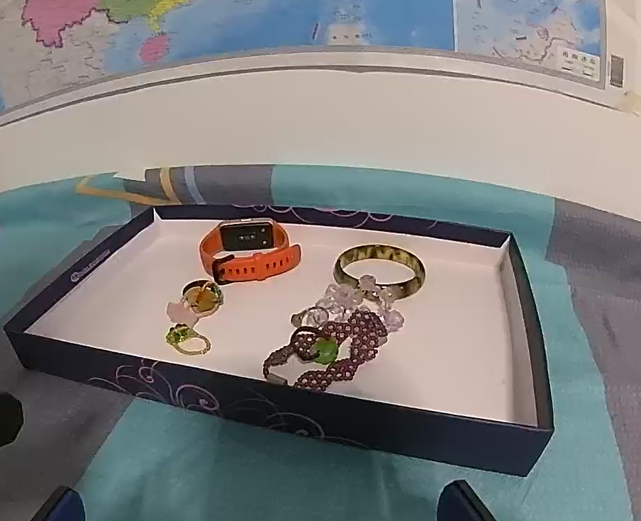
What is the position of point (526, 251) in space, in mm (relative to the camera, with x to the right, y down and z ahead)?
(182, -16, 356)

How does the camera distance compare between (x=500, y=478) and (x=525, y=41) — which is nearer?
(x=500, y=478)

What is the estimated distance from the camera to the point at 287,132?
1.301 ft

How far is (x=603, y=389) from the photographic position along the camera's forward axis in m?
0.202

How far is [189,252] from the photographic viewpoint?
0.342 meters

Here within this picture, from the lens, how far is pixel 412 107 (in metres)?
0.358

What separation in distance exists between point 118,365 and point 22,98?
456 mm

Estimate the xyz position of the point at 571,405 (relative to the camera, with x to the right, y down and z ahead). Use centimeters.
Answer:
(13.5, 6.6, 19.3)

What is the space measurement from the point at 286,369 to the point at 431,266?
0.475 ft

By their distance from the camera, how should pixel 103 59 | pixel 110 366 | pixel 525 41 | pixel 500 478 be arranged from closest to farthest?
pixel 500 478 < pixel 110 366 < pixel 525 41 < pixel 103 59

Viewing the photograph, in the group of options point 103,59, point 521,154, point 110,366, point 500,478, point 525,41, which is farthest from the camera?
point 103,59

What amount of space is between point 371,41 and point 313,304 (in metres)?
0.236

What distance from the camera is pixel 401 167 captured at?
0.384 meters

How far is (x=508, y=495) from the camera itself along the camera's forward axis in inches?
5.92

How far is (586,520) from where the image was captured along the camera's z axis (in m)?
0.135

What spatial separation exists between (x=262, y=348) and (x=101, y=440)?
100mm

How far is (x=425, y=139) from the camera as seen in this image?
367mm

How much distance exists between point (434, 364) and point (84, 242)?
1.111 ft

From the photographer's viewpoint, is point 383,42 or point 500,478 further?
point 383,42

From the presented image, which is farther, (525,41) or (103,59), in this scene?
(103,59)

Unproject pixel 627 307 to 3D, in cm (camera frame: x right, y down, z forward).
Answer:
(23.0, 1.8, 26.5)

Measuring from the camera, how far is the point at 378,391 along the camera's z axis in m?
0.204

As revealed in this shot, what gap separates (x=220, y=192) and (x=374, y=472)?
317mm
